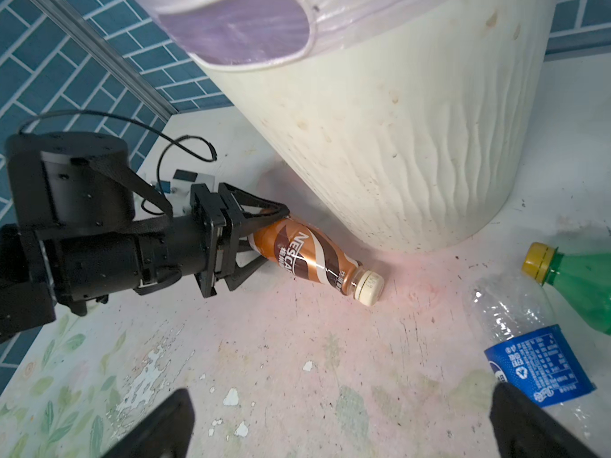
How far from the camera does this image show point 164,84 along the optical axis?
74.8 centimetres

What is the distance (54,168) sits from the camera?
0.740 ft

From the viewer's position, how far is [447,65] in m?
0.14

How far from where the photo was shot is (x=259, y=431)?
0.33 meters

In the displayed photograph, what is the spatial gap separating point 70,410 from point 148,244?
361 mm

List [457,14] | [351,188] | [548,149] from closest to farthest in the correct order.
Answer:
[457,14]
[351,188]
[548,149]

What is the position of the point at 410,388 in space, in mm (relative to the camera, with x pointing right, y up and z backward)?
(99, -138, -270)

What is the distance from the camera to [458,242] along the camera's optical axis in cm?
30.4

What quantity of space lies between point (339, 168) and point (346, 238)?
178 millimetres

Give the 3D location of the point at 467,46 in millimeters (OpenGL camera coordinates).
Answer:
(76, 79, -133)

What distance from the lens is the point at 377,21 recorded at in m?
0.12

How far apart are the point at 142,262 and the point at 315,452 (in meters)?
0.23

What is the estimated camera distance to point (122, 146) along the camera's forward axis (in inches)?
9.75

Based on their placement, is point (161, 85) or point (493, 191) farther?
point (161, 85)

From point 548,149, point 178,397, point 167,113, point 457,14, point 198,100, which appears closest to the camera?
point 178,397

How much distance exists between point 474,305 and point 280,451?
0.766 ft

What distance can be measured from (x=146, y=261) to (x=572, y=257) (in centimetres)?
35.8

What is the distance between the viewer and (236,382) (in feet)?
1.19

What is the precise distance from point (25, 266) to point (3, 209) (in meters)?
0.50

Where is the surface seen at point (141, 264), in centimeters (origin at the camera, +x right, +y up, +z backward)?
(-14.2, -3.0, -28.6)

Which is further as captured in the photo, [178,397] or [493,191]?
[493,191]

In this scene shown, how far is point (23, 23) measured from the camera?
0.61 meters

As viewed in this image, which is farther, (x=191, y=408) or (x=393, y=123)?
(x=393, y=123)
